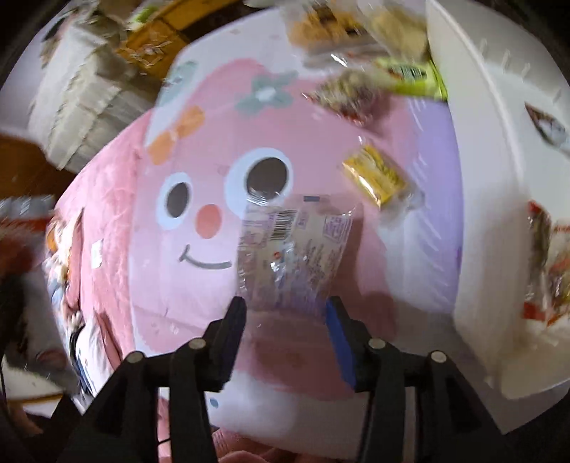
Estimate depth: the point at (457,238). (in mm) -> 121mm
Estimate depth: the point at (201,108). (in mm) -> 224mm
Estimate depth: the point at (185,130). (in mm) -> 229mm
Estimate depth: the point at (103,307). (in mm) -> 525mm
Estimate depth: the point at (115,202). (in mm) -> 520mm
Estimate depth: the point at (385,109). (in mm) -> 145mm
